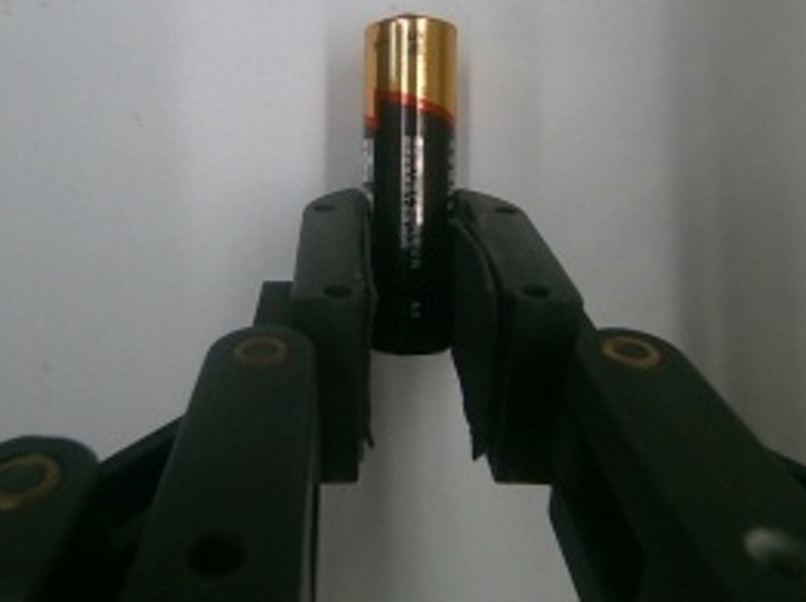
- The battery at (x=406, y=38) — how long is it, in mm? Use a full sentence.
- Along its longest axis, the battery at (x=406, y=38) measures 44 millimetres.
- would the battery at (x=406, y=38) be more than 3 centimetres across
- No.
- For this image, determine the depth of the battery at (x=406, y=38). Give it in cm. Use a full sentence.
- The distance between the lens and the battery at (x=406, y=38) is 8.8 centimetres.
